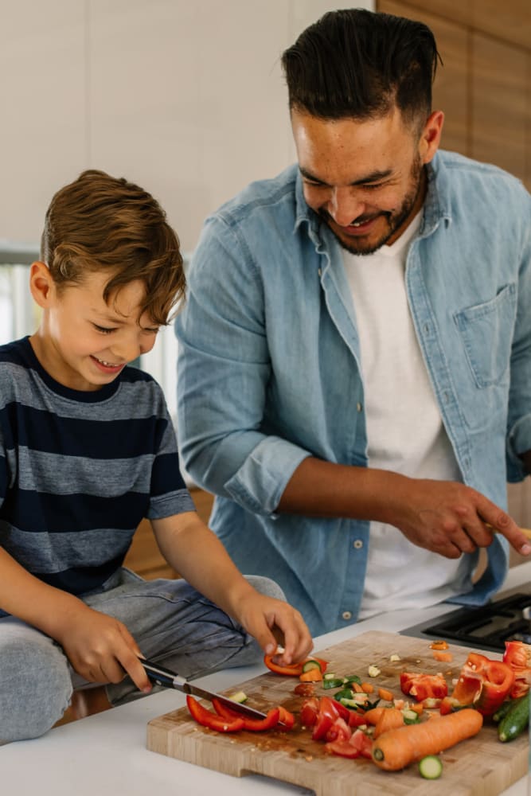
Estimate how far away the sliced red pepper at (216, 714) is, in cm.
102.7
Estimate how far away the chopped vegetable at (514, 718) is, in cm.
99.7
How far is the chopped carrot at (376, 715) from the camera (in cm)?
102.2
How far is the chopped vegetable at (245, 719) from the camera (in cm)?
101.8
